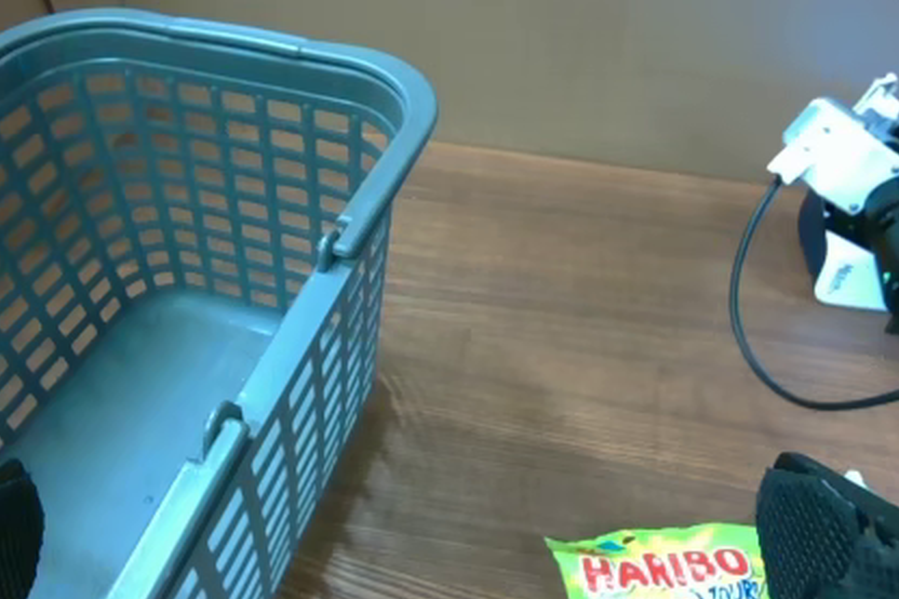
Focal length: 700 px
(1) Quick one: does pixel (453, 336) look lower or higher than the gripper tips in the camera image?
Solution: Higher.
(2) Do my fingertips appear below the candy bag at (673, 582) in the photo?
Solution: Nope.
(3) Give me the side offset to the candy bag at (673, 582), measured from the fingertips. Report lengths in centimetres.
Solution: Right 16.8cm.
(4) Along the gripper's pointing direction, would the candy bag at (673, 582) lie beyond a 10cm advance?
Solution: Yep.
